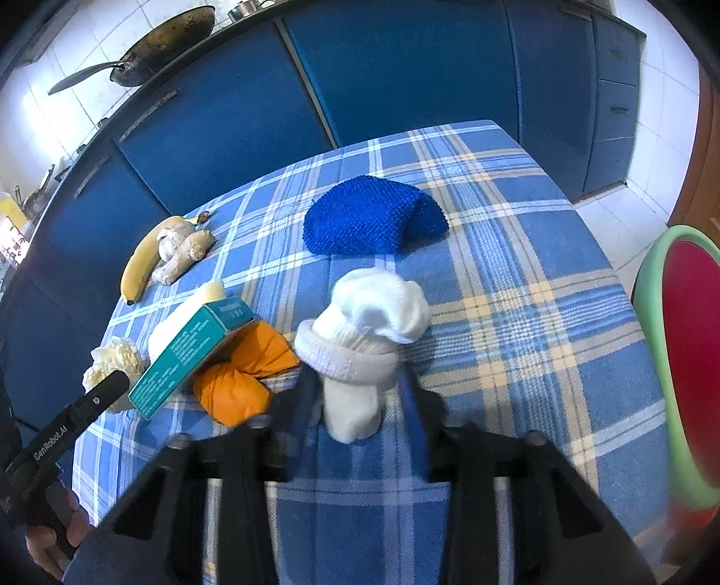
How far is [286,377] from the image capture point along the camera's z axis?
147mm

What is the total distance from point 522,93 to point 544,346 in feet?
2.239

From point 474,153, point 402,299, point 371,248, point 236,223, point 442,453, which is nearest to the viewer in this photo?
point 442,453

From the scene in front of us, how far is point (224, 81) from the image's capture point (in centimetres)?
32.6

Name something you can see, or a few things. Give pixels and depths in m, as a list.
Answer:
- blue knitted cloth (374,216): 0.153 m
- rolled white sock (365,342): 0.109 m

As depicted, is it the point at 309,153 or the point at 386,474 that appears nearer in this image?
the point at 386,474

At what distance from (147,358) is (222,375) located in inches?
5.74

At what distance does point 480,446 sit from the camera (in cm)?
6.3

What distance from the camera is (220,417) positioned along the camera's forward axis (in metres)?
0.127

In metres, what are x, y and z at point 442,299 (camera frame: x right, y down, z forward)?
(0.046, 0.001, 0.145)

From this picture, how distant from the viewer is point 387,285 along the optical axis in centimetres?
10.6

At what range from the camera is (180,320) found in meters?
0.176

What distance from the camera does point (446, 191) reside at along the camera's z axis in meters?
0.191

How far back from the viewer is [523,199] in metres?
0.165

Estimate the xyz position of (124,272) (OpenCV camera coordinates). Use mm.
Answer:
(-310, -34, 269)

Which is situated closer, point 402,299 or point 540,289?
point 402,299

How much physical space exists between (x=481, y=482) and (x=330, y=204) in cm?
17.1

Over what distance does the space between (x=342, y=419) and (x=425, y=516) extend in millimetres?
59
